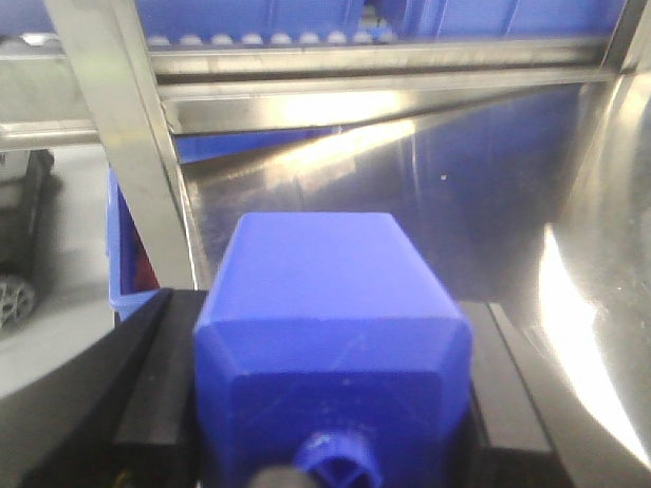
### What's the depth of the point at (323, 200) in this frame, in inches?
19.8 in

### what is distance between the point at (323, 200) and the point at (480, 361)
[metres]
0.415 m

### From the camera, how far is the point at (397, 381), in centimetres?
7.6 cm

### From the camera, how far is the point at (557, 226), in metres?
0.476 m

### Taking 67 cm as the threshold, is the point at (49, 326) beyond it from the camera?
yes

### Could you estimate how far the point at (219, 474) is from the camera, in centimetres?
8.4 cm

